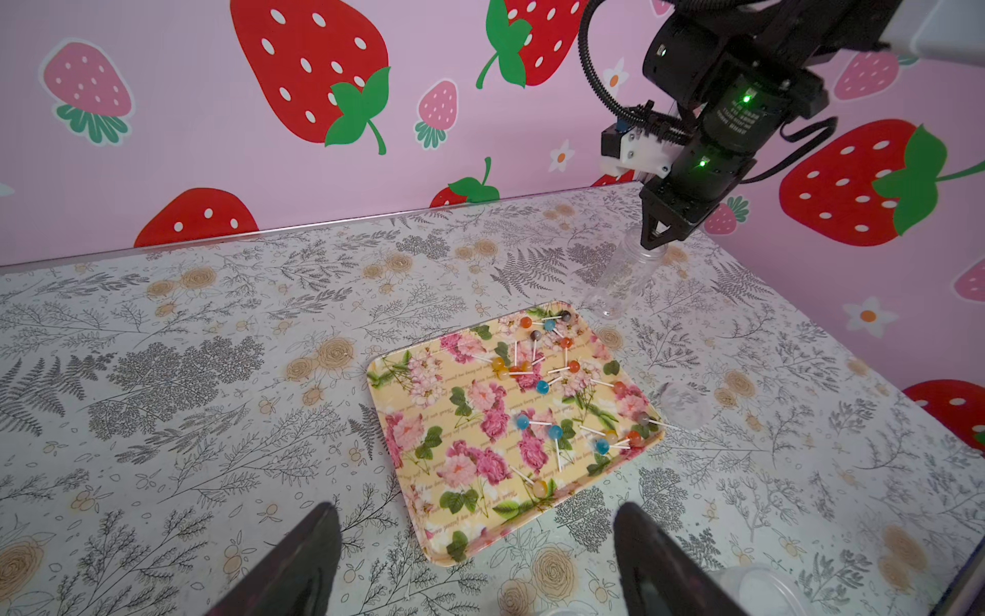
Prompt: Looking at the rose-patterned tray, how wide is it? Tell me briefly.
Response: I'd say 11.5 inches.

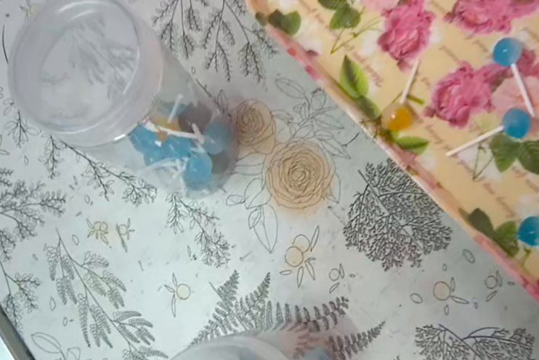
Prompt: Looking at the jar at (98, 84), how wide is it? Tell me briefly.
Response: I'd say 1.9 inches.

